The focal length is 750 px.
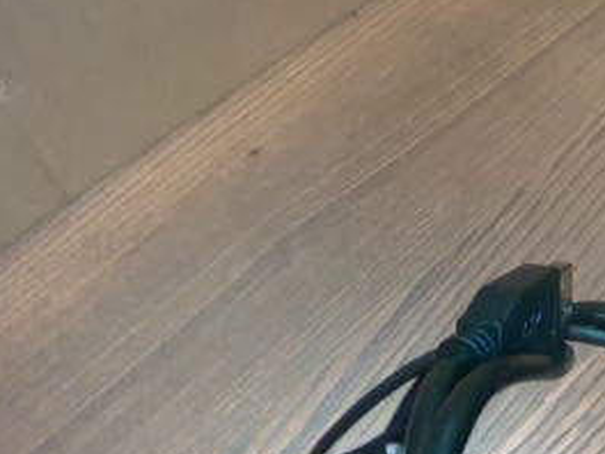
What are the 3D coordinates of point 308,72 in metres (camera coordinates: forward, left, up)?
(0.663, -0.007, 0.135)

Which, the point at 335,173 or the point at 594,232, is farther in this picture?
the point at 335,173

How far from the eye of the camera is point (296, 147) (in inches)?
23.96

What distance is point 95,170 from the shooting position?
2.017ft

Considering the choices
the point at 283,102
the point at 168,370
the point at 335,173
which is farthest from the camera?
the point at 283,102

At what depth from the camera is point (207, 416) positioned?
0.481 meters

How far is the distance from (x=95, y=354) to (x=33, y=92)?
18.3 centimetres

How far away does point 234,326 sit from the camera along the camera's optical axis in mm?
517

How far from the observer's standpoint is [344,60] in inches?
26.12

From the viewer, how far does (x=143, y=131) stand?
624 mm

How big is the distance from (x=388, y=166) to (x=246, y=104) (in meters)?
0.146

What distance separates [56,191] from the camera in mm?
602

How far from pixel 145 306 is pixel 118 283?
0.102ft

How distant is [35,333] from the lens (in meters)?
0.547

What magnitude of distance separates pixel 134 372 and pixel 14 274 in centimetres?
13.7

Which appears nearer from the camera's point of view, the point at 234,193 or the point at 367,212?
the point at 367,212

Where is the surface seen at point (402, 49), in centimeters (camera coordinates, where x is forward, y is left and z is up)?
(65.9, -9.0, 15.8)

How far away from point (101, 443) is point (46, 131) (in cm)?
22.7

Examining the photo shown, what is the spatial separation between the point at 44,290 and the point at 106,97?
0.482 feet

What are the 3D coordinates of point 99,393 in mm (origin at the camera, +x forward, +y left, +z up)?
(508, 128, -107)

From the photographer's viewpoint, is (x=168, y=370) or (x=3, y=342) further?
(x=3, y=342)

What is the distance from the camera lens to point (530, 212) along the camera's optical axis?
1.722 feet

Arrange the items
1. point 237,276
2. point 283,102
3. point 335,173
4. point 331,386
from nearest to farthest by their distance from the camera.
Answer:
point 331,386 < point 237,276 < point 335,173 < point 283,102
